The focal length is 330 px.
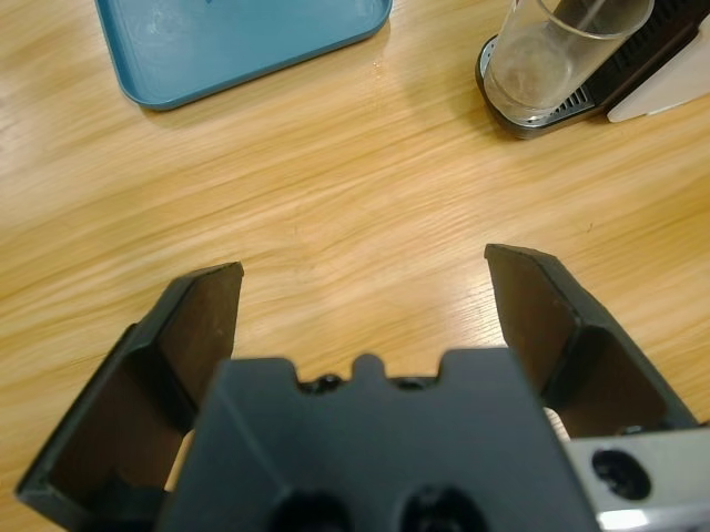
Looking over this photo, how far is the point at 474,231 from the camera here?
0.883ft

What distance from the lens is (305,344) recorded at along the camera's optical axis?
0.260 meters

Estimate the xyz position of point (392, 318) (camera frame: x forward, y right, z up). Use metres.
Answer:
(0.262, 0.024, -0.025)

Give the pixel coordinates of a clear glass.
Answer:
(560, 55)

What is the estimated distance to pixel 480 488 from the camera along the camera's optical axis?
40 mm

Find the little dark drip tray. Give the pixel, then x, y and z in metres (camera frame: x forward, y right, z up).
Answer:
(575,103), at (0.252, 0.164, 0.142)

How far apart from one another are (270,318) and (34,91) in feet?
0.955

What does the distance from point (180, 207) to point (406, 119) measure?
0.201m

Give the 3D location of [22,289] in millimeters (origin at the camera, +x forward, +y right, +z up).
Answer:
(260, -276, -2)

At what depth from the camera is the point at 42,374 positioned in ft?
0.836

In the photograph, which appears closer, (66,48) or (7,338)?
(7,338)

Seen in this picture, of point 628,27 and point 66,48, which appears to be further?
point 66,48

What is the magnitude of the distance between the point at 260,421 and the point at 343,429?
0.012 m

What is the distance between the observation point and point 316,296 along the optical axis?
10.36 inches

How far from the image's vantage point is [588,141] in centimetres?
27.7

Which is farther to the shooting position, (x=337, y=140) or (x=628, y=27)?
(x=337, y=140)

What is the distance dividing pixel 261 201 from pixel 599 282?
0.283 m

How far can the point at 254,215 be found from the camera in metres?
0.268

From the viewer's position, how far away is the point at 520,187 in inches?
10.74
